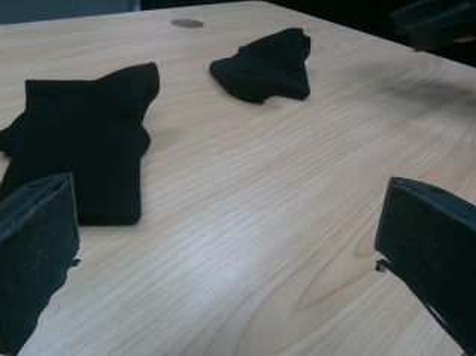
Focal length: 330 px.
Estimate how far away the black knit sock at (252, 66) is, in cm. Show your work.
Real span ≈ 9.1 cm
Edges: (210, 70), (303, 63)
Apparent span = sqrt((303 - 210)^2 + (70 - 63)^2) = 93 px
Depth = focal length * real span / apparent span = 330 * 9.1 / 93 = 32.3 cm
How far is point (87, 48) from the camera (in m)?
0.38
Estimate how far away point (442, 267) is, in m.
0.07
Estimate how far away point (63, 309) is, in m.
0.14
